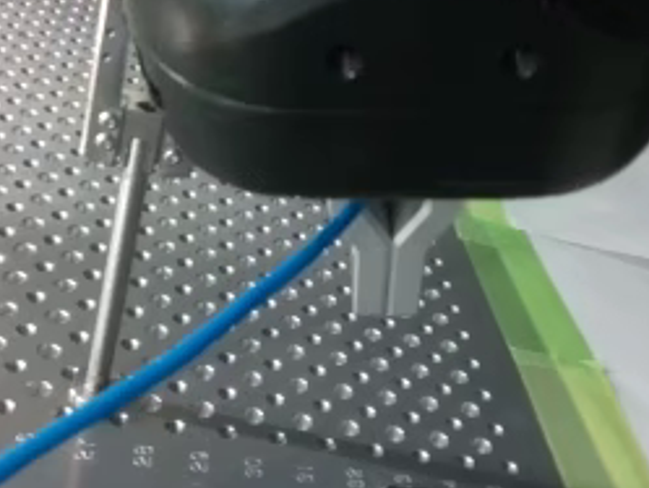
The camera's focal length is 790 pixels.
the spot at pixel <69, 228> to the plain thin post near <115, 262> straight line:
5 inches
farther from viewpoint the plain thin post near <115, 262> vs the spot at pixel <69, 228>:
the spot at pixel <69, 228>
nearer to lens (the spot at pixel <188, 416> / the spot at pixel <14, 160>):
the spot at pixel <188, 416>
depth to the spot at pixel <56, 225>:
15 inches
